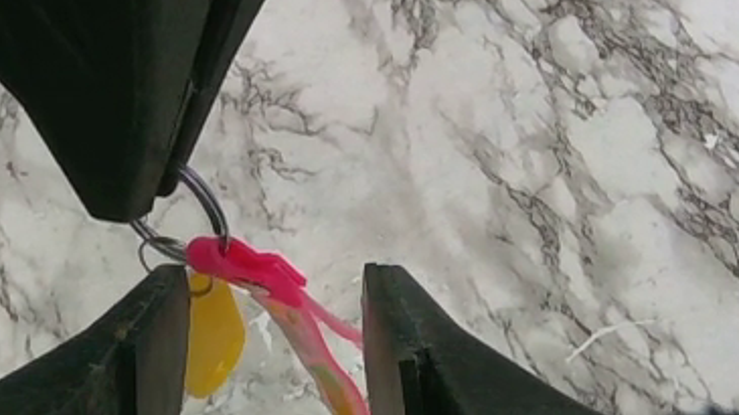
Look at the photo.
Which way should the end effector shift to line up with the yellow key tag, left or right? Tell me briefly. Left, judging by the image.
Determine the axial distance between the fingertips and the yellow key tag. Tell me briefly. Close to 0.8 cm.
